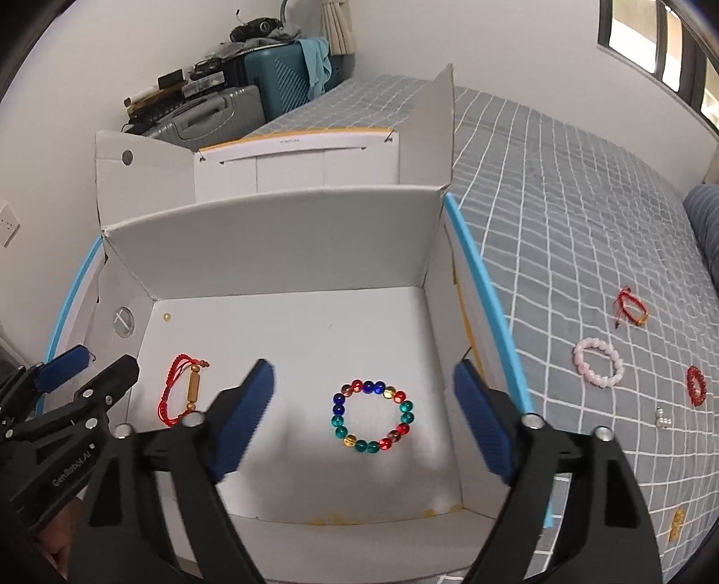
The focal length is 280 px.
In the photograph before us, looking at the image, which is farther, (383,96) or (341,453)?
(383,96)

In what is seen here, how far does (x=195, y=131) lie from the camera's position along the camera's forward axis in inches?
21.07

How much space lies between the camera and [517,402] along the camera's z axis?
10.7cm

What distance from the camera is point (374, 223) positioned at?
0.219m

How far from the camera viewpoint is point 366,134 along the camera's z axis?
1.250 ft

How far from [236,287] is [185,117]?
60.8 cm

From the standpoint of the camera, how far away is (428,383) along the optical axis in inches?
8.87

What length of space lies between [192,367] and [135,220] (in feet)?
0.498

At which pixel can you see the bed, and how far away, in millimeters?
[562, 188], 471 millimeters

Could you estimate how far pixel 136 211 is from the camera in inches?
9.14

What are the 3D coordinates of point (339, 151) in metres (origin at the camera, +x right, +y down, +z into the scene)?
(-0.042, -0.218, 0.386)

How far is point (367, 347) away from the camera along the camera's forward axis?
0.808ft

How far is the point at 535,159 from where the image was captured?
0.555 metres

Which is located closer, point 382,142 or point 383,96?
point 382,142

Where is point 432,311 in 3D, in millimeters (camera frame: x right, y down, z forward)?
(62, 18, 257)

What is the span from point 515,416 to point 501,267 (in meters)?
0.276

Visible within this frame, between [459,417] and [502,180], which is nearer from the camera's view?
[459,417]

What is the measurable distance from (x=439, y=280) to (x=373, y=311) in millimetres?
76
